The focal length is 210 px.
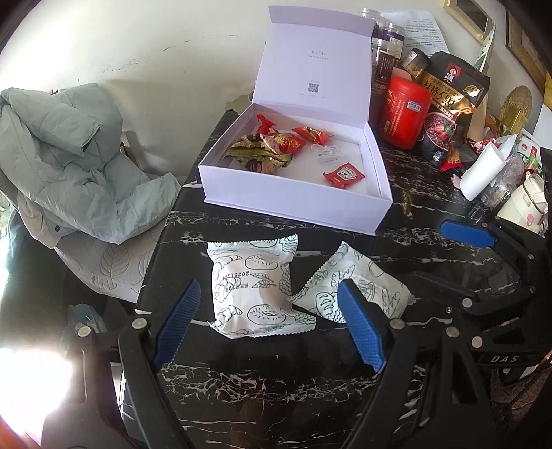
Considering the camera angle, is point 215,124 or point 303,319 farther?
point 215,124

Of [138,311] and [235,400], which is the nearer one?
[235,400]

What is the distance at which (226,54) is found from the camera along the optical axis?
17.67 inches

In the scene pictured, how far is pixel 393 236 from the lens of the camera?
0.245m

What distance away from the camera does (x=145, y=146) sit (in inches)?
27.42

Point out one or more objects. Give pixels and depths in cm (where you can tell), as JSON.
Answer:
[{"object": "grey-green jacket", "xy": [69, 166]}, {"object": "oat bag", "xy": [449, 104]}, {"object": "white roll", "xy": [483, 173]}, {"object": "red canister", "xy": [405, 112], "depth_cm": 32.7}, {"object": "open white box", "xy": [297, 204], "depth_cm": 23.7}]

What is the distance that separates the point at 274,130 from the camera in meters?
0.389

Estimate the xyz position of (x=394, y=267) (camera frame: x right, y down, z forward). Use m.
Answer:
(0.149, 0.054, 0.216)

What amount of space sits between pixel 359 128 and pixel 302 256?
0.284 meters

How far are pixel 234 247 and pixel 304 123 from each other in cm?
29.3

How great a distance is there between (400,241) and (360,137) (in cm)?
22.9

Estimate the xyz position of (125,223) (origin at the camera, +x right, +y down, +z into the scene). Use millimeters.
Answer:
(-425, 7, 520)

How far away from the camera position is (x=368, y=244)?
23.7 centimetres

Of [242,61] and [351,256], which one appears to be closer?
[351,256]

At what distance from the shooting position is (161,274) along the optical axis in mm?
207

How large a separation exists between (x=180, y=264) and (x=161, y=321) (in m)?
0.154

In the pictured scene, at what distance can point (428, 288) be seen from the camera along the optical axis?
0.104 meters

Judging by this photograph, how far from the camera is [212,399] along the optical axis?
0.130 meters
